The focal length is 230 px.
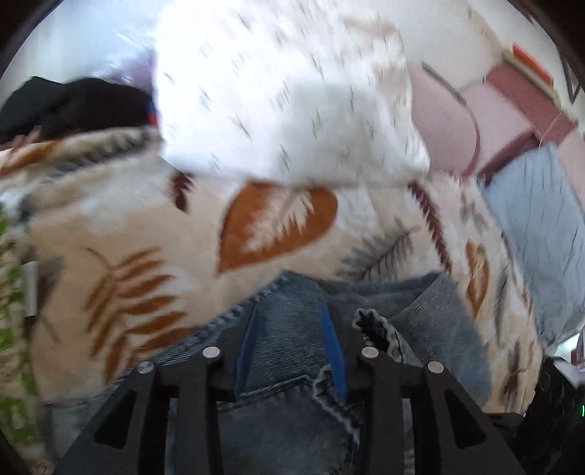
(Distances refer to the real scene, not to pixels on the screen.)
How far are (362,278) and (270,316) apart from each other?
0.118m

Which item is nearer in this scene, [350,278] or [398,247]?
[350,278]

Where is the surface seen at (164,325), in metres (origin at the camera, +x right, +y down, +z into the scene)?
(-0.104, 0.063, 0.160)

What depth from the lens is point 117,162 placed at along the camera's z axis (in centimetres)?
20.5

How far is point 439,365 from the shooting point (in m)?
0.063

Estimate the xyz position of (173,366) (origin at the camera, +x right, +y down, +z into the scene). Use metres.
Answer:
(-0.044, 0.044, 0.069)

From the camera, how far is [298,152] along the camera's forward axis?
24.5 centimetres

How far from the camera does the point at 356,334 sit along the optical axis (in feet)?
0.285

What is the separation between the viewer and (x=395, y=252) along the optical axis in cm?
26.5

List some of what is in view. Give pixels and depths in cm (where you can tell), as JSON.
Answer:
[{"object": "leaf-patterned blanket", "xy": [146, 234], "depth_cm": 19.1}, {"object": "pale blue quilt", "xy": [541, 234]}, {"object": "puckered hem", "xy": [373, 325], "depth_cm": 13.6}, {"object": "white patterned pillow", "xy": [285, 95], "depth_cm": 19.9}, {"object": "dark garment", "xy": [70, 106]}, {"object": "flat denim", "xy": [285, 329], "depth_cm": 15.9}]

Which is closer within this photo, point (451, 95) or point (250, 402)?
point (250, 402)

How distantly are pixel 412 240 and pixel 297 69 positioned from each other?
267 mm

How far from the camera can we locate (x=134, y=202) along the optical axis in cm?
20.2

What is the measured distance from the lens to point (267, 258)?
0.710ft

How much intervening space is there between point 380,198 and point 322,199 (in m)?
0.098

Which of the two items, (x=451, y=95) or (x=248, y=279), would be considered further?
(x=451, y=95)

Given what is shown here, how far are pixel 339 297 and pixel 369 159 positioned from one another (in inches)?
8.32

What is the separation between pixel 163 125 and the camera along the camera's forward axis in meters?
0.201
